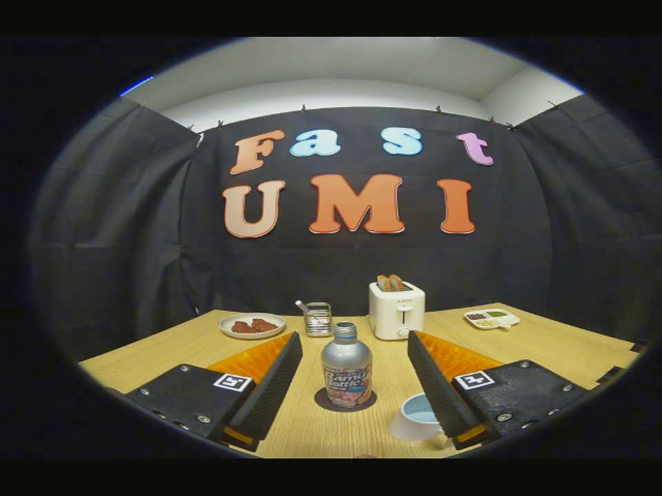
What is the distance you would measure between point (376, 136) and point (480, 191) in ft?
1.653

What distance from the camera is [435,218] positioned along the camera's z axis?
788mm

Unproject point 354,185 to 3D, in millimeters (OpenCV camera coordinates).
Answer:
(85, -272, 823)

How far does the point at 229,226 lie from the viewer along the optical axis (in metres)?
0.881

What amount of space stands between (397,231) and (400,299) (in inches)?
14.75

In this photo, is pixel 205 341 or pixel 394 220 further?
pixel 394 220

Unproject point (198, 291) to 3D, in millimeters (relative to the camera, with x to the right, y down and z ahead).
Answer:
(-619, 219, 899)

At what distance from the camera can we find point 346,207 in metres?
0.822

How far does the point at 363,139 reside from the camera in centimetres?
81.2

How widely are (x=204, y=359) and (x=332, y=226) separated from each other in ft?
2.140

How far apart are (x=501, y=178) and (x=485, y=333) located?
2.564 feet

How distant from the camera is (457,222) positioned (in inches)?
30.60

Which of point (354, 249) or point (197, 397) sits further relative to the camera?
point (354, 249)

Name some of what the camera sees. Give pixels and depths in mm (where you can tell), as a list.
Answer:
- bottle (347,364): 248 mm
- coaster (323,401): 282 mm
- cup (416,417)

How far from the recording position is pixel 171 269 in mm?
853

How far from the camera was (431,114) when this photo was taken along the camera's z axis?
0.776 metres

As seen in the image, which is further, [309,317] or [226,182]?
[226,182]

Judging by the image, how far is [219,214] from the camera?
88.9cm
